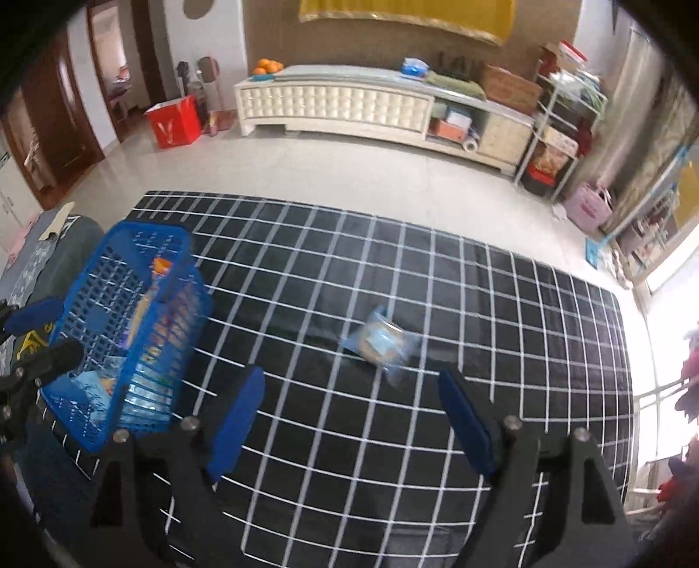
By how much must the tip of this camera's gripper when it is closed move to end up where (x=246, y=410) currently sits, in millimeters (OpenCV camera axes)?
(-40, 5, -42)

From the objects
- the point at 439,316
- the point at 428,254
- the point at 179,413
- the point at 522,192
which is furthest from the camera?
the point at 522,192

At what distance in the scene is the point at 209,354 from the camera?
29.1 cm

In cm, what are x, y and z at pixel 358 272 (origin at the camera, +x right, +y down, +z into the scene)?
(1.1, -3.3, 36.0)

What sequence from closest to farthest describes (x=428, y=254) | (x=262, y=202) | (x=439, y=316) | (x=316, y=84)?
(x=439, y=316)
(x=428, y=254)
(x=262, y=202)
(x=316, y=84)

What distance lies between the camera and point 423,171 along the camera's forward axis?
1.193 metres

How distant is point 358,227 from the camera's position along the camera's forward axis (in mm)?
403

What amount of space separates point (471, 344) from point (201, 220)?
1.534ft

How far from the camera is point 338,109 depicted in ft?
3.819

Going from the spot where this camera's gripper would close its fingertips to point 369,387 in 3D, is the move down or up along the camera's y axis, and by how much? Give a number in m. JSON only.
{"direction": "down", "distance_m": 0.064}

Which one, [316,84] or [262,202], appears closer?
[262,202]

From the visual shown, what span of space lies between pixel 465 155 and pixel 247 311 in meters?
1.437

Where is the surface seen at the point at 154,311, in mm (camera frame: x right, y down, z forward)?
(-170, 13, 187)

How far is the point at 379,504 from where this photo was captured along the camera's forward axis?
8.53 inches

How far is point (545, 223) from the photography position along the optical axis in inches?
42.72

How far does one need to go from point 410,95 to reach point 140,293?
4.467ft

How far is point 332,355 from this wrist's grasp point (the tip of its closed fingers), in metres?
0.176

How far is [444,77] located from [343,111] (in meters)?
0.565

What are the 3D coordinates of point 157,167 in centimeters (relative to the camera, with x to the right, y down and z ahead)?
(-126.0, -84.5, 124.6)

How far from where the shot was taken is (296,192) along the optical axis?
3.525ft

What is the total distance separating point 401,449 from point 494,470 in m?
0.226

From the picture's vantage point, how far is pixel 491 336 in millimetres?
320

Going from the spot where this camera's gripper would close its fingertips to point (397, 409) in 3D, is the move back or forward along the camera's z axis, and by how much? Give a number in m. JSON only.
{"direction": "forward", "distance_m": 0.143}

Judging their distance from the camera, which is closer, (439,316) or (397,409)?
(397,409)

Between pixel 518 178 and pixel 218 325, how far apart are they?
5.243 feet

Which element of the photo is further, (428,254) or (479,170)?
(479,170)

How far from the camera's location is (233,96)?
1.370 m
